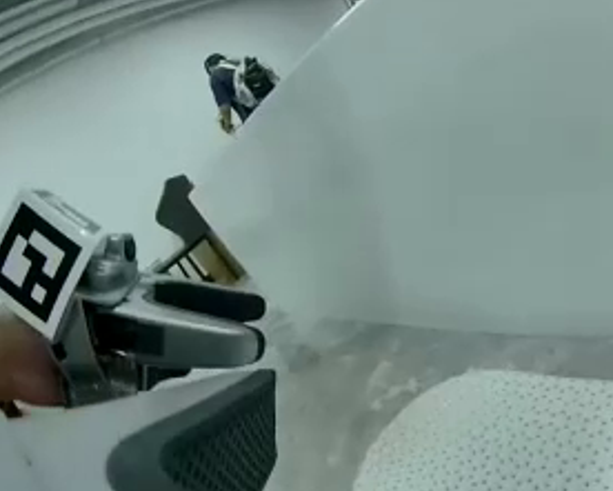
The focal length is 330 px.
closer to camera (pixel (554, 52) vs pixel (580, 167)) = pixel (554, 52)
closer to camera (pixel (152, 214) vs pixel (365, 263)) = pixel (365, 263)
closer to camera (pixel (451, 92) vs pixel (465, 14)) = pixel (465, 14)
